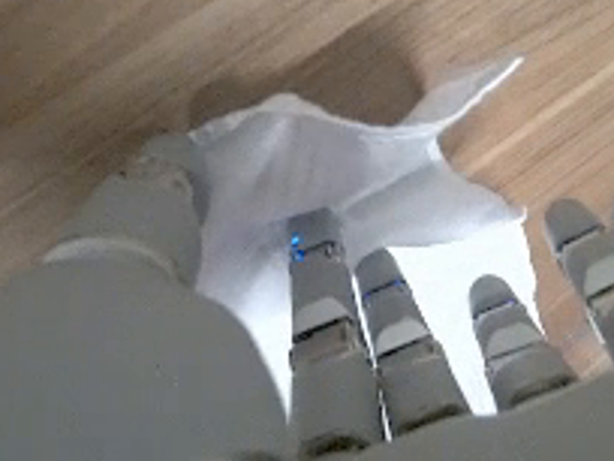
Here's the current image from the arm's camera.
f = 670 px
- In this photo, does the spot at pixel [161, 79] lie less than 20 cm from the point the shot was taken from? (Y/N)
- Y.
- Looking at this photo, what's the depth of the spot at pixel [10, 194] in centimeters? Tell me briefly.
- Somewhere near 12 cm.
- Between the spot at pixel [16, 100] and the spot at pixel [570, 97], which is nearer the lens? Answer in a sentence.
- That's the spot at pixel [16, 100].
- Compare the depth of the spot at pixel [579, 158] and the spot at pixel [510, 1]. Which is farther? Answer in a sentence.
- The spot at pixel [579, 158] is further.
